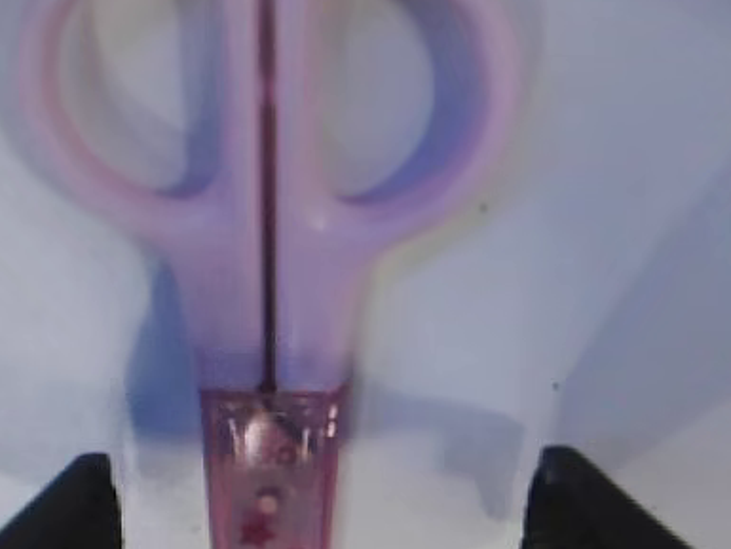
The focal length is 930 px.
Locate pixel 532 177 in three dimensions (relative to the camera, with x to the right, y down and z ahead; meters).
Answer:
(0.019, -0.011, 0.110)

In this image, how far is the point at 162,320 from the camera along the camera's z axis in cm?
11.8

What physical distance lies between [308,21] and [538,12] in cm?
2.5

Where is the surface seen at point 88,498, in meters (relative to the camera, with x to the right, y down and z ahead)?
(-0.030, 0.024, 0.101)

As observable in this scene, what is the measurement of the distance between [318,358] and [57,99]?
0.04 meters

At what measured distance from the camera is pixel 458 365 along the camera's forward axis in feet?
0.40

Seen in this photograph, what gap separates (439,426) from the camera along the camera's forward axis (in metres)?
0.13

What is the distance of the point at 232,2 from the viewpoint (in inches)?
3.81

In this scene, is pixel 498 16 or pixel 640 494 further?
pixel 640 494

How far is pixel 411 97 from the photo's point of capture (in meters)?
0.10

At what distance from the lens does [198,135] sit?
106 mm

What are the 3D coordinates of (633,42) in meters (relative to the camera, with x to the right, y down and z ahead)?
(0.029, -0.025, 0.103)

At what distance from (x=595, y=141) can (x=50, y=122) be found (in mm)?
62

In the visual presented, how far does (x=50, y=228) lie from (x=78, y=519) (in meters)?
0.04

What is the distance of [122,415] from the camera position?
12.5cm

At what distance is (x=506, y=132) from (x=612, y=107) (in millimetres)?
12

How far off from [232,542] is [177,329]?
0.03m

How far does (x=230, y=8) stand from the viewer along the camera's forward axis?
0.318 ft

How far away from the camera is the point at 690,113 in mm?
106

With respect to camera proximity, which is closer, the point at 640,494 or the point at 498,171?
the point at 498,171

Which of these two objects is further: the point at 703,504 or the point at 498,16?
the point at 703,504
